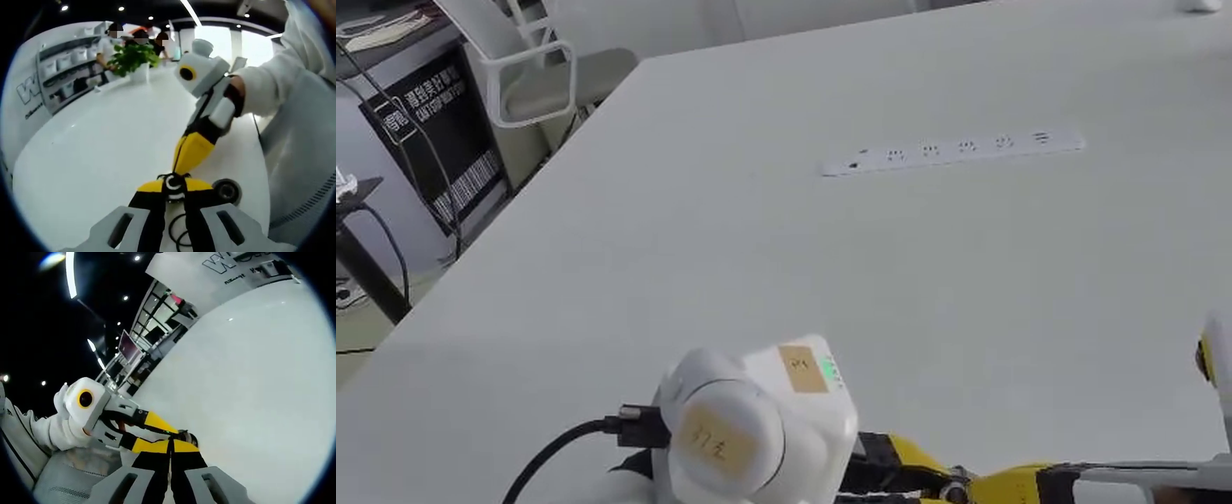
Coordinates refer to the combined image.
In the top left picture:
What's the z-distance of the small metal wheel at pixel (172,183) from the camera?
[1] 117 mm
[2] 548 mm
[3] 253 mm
1

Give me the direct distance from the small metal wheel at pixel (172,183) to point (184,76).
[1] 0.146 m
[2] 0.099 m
1

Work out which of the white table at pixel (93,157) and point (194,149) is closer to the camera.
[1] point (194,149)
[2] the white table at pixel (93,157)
1

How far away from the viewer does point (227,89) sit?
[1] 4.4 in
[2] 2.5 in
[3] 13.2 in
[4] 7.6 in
1

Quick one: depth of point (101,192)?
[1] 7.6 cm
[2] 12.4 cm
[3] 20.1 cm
2

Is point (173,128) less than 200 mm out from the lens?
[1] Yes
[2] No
2

